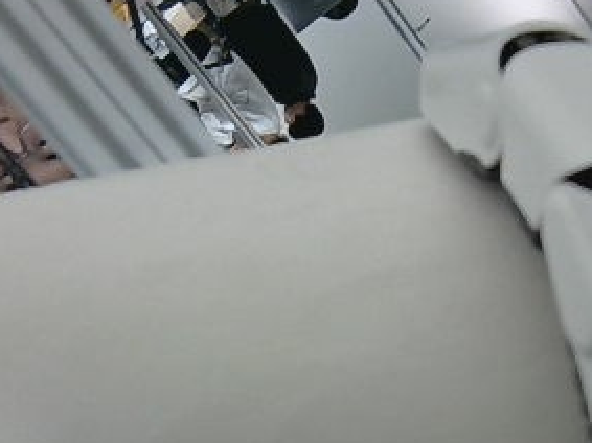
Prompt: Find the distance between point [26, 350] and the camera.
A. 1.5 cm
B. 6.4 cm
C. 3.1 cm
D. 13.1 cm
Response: D. 13.1 cm

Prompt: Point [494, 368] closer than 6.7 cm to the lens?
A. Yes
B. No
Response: B. No

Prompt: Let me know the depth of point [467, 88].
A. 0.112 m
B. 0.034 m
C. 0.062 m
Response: A. 0.112 m

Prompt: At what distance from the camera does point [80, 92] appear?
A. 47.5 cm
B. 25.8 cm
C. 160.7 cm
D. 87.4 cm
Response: A. 47.5 cm

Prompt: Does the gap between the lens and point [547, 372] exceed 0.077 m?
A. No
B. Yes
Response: B. Yes

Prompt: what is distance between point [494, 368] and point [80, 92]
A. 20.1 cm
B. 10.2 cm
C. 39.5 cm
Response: C. 39.5 cm

